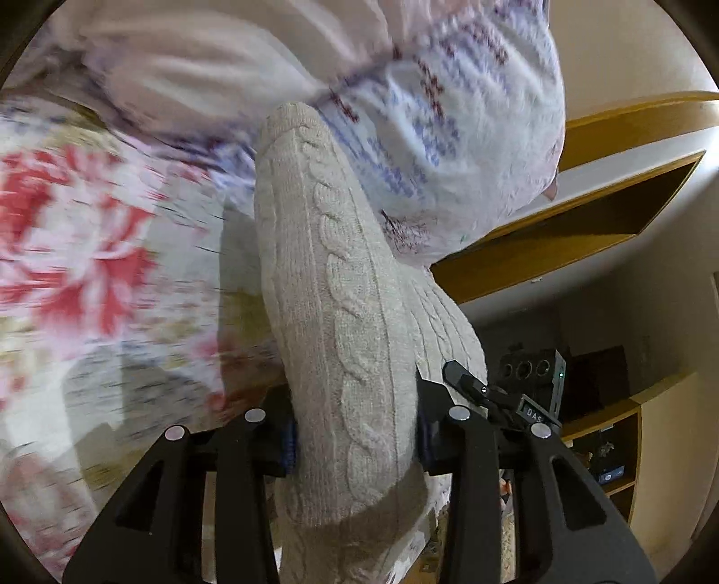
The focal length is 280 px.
Let me check the distance from the big pillow located at (x=450, y=112) to the spot at pixel (x=390, y=178). Measure in inches. Digits only.
3.8

Estimate depth: the big pillow located at (x=450, y=112). Measure in inches. Digits only.
8.8

For the spot at pixel (x=446, y=243) and the spot at pixel (x=326, y=95), which is farther from the camera?
spot at pixel (x=446, y=243)

Which one is more distant from the lens: the spot at pixel (x=188, y=336) or the spot at pixel (x=335, y=412)?
spot at pixel (x=188, y=336)

